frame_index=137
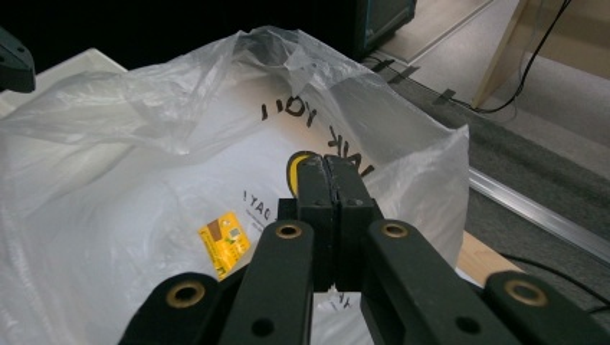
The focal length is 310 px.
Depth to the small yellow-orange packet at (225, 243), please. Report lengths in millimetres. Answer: 302 millimetres from the camera.
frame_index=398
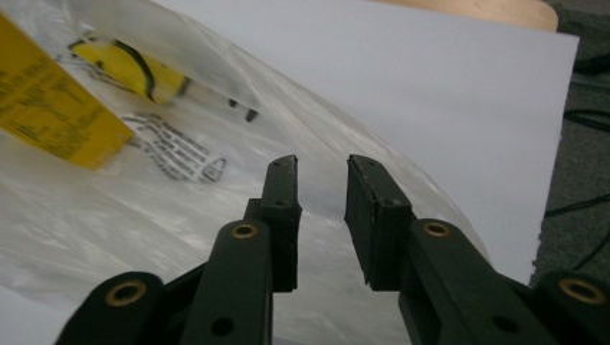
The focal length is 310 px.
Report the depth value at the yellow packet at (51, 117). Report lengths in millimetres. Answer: Depth: 161 millimetres.
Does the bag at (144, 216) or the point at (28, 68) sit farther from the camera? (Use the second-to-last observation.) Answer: I think the bag at (144, 216).
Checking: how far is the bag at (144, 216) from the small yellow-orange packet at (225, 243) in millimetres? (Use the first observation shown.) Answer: That's roughly 186 millimetres.
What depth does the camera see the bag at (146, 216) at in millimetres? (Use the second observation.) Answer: About 187 millimetres from the camera.
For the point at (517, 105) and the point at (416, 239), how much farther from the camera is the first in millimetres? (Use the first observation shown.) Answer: About 1434 millimetres further away.
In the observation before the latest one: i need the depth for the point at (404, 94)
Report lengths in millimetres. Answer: Approximately 1631 millimetres.
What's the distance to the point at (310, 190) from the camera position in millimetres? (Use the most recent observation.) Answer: Depth: 182 millimetres.
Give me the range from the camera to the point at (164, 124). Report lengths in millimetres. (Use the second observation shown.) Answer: Around 213 millimetres.
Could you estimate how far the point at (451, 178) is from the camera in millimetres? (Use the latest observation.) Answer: Estimated at 174 millimetres.
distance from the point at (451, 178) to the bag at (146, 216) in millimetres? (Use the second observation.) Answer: The distance is about 179 millimetres.
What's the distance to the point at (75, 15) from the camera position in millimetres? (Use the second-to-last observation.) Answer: 1016 millimetres from the camera.
